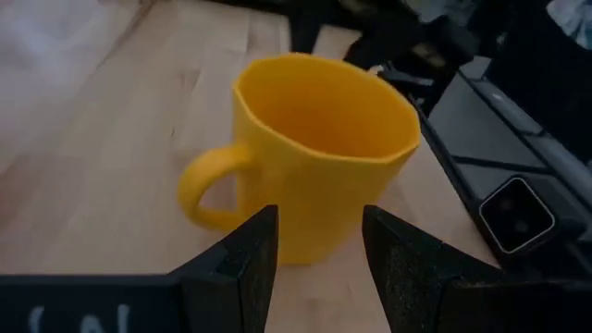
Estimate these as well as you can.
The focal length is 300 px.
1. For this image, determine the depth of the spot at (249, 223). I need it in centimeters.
8.8 centimeters
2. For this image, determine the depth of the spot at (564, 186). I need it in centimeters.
188.9 centimeters
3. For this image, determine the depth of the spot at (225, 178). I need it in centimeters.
21.9 centimeters
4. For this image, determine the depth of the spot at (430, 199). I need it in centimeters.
25.3 centimeters
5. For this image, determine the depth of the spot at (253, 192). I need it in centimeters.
14.2 centimeters
